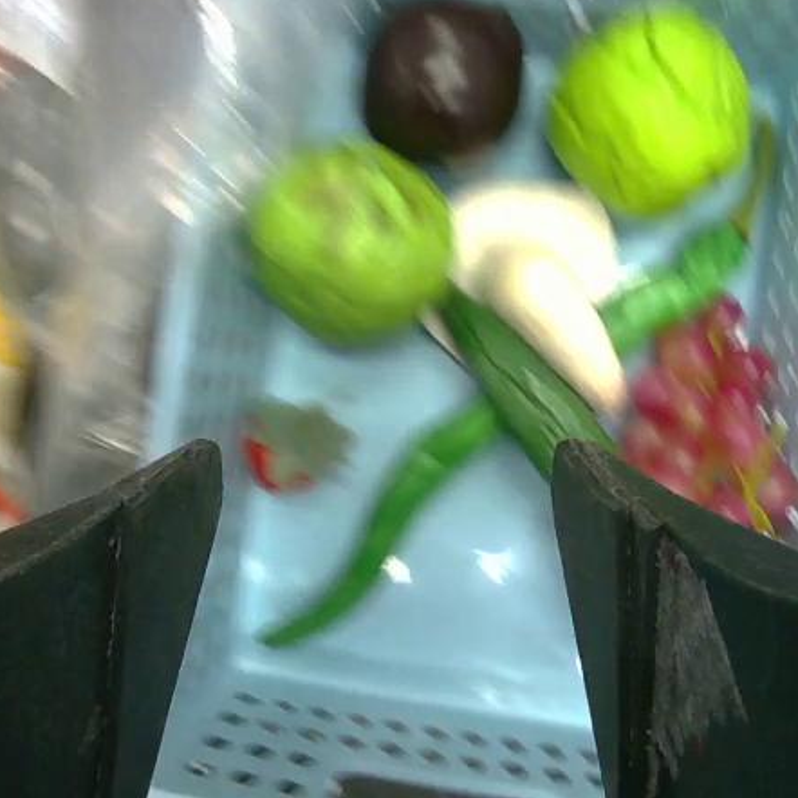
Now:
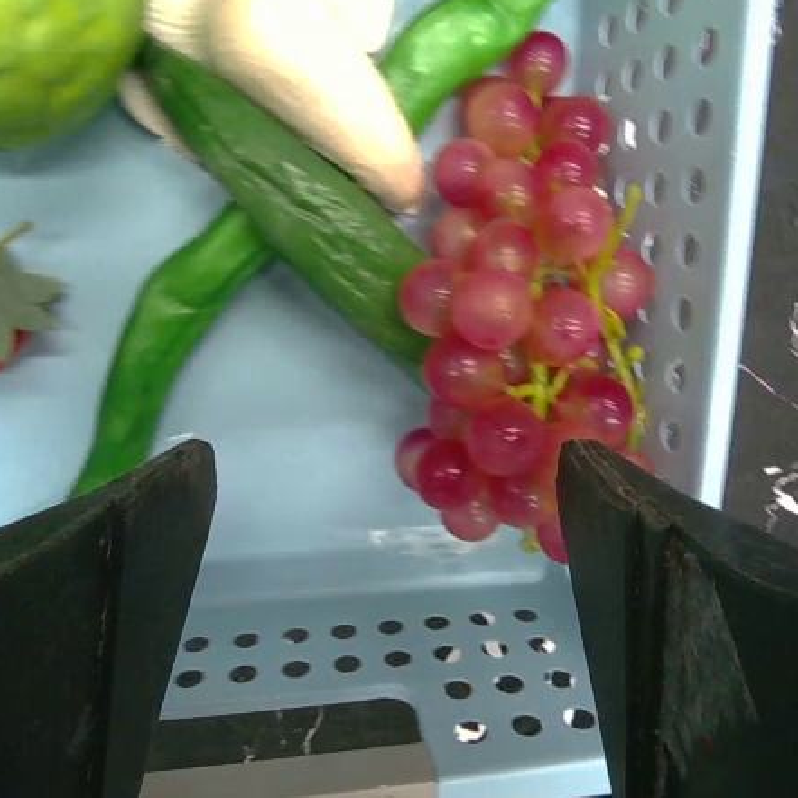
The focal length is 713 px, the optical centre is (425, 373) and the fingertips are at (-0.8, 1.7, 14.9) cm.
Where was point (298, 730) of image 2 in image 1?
out of view
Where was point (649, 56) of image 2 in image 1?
out of view
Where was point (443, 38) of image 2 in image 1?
[649, 299]
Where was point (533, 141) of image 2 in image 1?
[710, 377]
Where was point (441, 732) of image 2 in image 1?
out of view
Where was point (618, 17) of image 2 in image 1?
[784, 295]
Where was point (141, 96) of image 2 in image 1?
[434, 318]
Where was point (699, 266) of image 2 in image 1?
out of view
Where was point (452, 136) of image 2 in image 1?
[649, 367]
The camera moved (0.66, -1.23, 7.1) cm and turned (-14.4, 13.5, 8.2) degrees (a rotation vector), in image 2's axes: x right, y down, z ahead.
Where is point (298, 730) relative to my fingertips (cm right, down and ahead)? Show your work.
Same point in image 1: out of view, so can't triangulate
Depth by eye: about 18.1 cm
Right of the camera: about -3.3 cm
Down from the camera: about 9.2 cm
Offset = (right, down, depth) - fingertips = (-3.3, 9.2, 18.1) - (-0.8, 1.7, 14.9) = (-2.5, 7.5, 3.2) cm
Between the fingers? no
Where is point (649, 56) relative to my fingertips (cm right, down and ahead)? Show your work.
Same point in image 1: out of view, so can't triangulate
Depth by eye: about 17.9 cm
Right of the camera = (x - centre x) * depth / focal length = (649 - 425) * 17.9 / 713 = 5.6 cm
Down from the camera = (y - centre y) * depth / focal length = (56 - 373) * 17.9 / 713 = -8.0 cm
Offset = (right, down, depth) - fingertips = (5.6, -8.0, 17.9) - (-0.8, 1.7, 14.9) = (6.4, -9.7, 3.0) cm
Between the fingers? no
